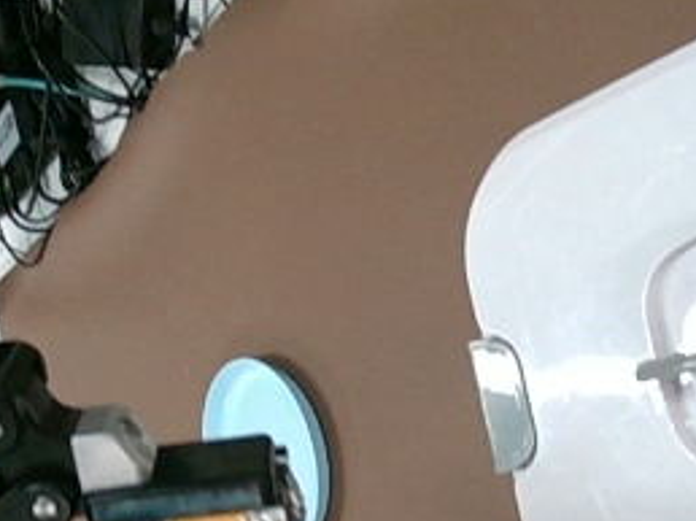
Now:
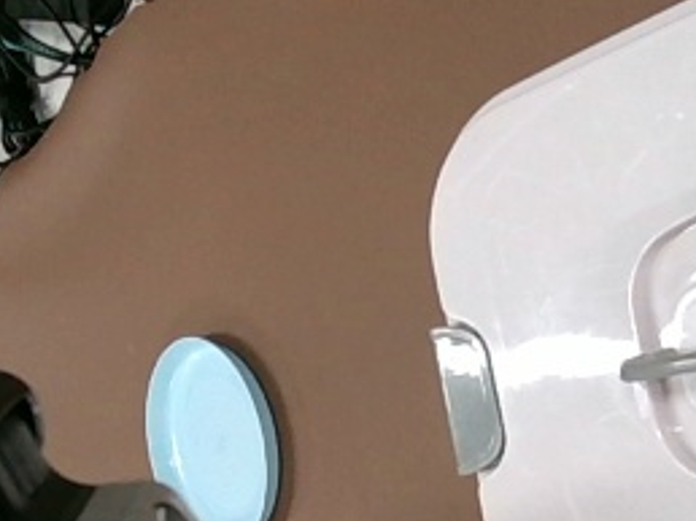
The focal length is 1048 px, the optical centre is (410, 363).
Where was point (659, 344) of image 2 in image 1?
[670, 348]
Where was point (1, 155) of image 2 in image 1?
[59, 192]
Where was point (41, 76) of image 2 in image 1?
[97, 118]
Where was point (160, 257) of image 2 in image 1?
[212, 285]
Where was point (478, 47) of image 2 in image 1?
[505, 83]
